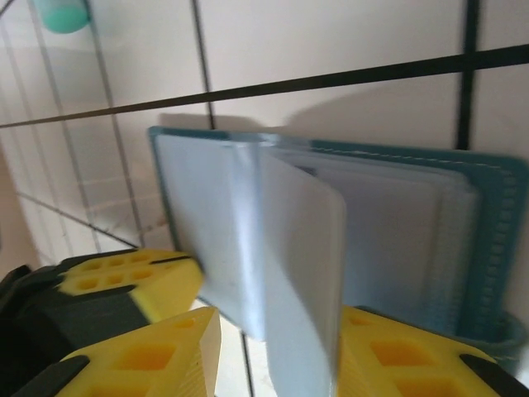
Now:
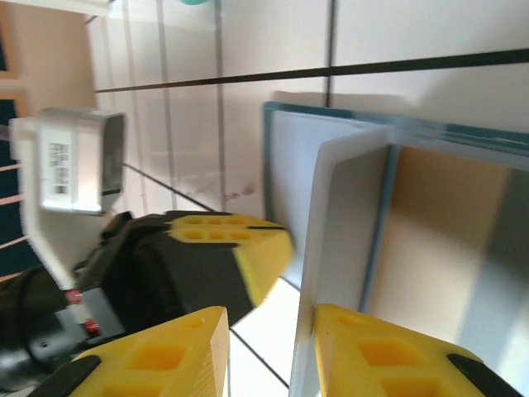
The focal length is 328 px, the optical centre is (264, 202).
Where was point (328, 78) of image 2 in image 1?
[208, 103]
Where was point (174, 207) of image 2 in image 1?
[97, 245]
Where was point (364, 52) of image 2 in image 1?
[235, 75]
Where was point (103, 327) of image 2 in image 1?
out of view
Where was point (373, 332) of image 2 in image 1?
on the gripper
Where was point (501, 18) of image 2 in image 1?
[344, 39]
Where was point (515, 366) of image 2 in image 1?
hidden
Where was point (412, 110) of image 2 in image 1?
[288, 132]
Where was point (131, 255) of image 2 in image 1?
[18, 329]
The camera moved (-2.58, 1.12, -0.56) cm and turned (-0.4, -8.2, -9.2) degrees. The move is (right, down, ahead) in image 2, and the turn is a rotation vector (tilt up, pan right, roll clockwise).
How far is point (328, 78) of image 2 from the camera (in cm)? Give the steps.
Match in image 1: (208, 103)
Lens distortion: small
Corrected for the turn = (208, 103) rotated by (0.4, 8.2, 9.2) degrees = (272, 98)
Parallax in x = 272 - 328 = -56 px
Pixels from centre = 272 - 264 = 8 px
Depth = (focal length · move right - pixels from centre · move ahead) / parallax = (328 · (-2.58) - 8 · (-0.56)) / (-56) = (-846.24 - (-4.48)) / (-56) = -841.76 / (-56) = 15.0 cm
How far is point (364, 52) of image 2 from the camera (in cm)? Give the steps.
Match in image 1: (235, 75)
Lens distortion: small
Corrected for the turn = (235, 75) rotated by (0.4, 8.2, 9.2) degrees = (303, 73)
Parallax in x = 303 - 364 = -61 px
Pixels from centre = 303 - 264 = 39 px
Depth = (focal length · move right - pixels from centre · move ahead) / parallax = (328 · (-2.58) - 39 · (-0.56)) / (-61) = (-846.24 - (-21.84)) / (-61) = -824.4 / (-61) = 13.5 cm
